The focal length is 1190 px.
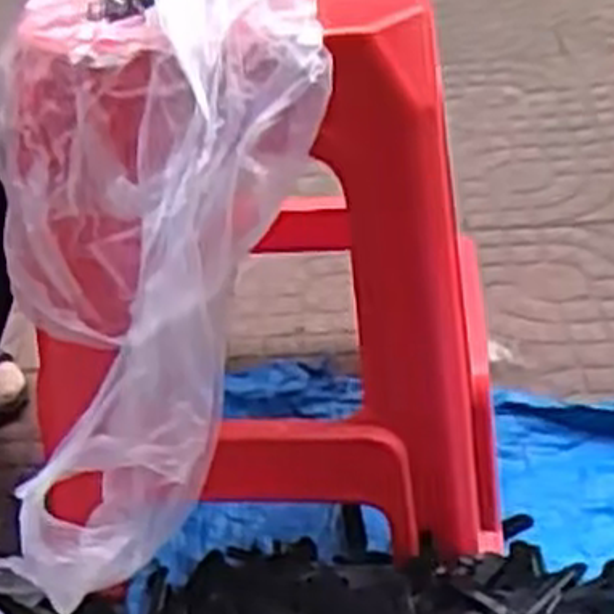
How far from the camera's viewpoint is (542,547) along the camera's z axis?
3.611 feet

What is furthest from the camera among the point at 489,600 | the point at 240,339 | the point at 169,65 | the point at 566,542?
the point at 240,339

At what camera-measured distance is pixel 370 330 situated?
1011 mm

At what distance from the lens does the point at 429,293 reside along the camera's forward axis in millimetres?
975

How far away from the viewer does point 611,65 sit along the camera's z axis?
2037 millimetres

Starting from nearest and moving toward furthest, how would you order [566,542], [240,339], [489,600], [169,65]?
[169,65], [489,600], [566,542], [240,339]

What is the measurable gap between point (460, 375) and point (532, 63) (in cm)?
117.8

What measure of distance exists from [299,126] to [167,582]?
449mm

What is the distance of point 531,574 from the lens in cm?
102.6

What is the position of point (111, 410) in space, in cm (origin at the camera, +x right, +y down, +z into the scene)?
(-14.1, 7.5, 85.0)

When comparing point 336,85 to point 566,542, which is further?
point 566,542

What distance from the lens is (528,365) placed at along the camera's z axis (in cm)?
136.4

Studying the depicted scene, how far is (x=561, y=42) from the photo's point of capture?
2.141 meters

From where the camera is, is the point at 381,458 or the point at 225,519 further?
the point at 225,519

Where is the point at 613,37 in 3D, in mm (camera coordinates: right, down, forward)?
(511, -452, 2106)

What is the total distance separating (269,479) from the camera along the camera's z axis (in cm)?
98.4

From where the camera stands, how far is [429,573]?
98.1 centimetres

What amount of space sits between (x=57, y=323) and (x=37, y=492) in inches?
5.58

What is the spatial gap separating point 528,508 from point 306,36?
0.535 meters

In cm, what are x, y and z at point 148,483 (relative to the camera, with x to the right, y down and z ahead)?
(-11.9, 13.2, 88.3)

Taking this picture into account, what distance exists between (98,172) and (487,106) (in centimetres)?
115.4

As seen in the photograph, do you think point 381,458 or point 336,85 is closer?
point 336,85

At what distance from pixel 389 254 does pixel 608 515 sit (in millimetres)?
365
